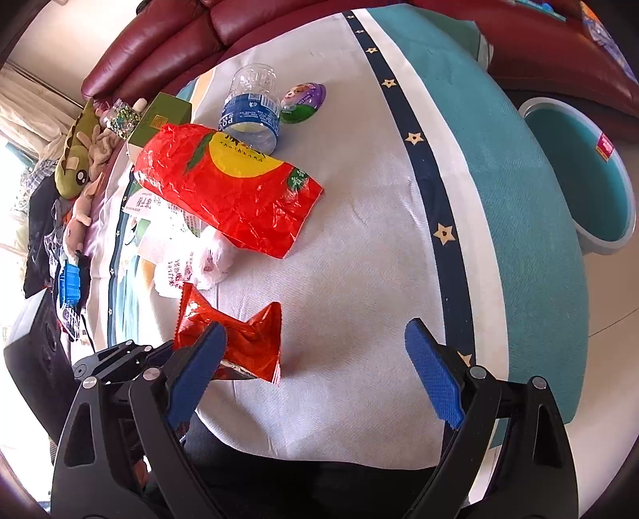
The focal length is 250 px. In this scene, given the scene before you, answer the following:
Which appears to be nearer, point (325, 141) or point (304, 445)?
point (304, 445)

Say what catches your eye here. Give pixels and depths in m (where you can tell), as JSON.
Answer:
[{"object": "teal bin", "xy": [587, 176]}, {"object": "big red snack bag", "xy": [228, 188], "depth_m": 0.180}, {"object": "bare cloth", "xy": [352, 260], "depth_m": 0.179}, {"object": "small purple cup", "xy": [304, 100], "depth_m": 0.226}, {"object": "dark red sofa", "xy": [160, 44]}, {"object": "empty clear bottle", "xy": [252, 108]}]

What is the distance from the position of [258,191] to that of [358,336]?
0.132 meters

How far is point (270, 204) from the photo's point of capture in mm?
186

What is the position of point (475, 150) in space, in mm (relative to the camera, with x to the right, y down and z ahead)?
(133, -88, 158)

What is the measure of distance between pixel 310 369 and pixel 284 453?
0.277ft

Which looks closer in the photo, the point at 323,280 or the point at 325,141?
the point at 323,280

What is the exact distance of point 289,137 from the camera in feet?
0.782

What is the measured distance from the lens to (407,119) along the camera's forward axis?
19.0 centimetres

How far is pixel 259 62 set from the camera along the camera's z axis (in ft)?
1.092

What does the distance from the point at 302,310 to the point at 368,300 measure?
50 millimetres

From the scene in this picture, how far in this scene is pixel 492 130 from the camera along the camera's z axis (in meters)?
0.154

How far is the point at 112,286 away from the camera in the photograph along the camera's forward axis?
380 millimetres

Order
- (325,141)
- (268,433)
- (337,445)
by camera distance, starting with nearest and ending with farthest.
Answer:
1. (337,445)
2. (268,433)
3. (325,141)

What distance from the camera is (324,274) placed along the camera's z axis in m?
0.185

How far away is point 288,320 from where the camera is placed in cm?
18.6

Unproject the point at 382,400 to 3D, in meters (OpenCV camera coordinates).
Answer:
(0.046, 0.098, 0.144)

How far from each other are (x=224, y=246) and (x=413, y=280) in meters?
0.151
